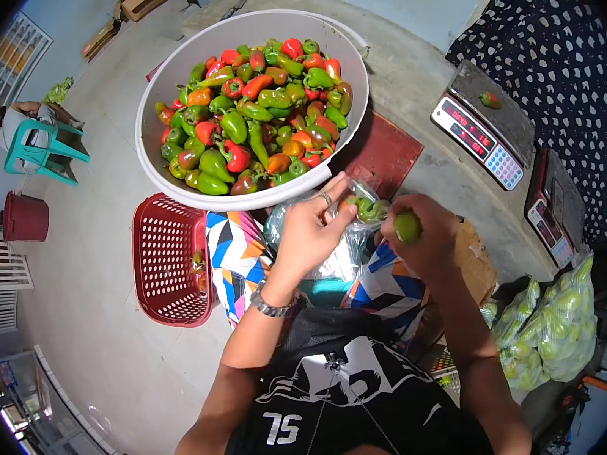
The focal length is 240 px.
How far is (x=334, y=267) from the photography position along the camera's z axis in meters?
0.550

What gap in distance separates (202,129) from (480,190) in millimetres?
745

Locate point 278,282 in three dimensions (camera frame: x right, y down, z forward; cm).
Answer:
(-3.4, 7.5, 31.5)

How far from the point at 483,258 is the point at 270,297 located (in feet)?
2.834

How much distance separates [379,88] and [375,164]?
0.241 m

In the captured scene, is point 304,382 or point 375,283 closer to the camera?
point 304,382

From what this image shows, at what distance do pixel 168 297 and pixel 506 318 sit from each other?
4.231 feet

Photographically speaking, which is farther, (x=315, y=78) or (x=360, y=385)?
(x=315, y=78)

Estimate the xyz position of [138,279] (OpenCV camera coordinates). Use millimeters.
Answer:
(-557, 176, 637)

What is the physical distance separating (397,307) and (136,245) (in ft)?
2.607

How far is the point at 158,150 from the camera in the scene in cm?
46.4

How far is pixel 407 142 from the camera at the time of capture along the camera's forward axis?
0.573 m

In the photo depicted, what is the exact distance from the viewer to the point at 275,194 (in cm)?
40.6

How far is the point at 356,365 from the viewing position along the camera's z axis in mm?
286

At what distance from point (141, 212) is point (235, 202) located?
19.49 inches

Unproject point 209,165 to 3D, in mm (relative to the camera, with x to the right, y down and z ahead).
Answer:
(-174, -114, 397)

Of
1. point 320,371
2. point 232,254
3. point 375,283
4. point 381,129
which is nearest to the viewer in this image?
point 320,371

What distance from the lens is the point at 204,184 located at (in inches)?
16.63

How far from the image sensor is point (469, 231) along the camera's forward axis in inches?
28.41

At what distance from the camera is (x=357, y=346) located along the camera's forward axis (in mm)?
320

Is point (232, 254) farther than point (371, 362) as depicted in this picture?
Yes

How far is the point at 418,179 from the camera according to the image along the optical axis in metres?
0.786

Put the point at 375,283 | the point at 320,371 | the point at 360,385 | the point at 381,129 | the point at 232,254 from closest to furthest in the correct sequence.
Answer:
the point at 360,385 → the point at 320,371 → the point at 232,254 → the point at 375,283 → the point at 381,129
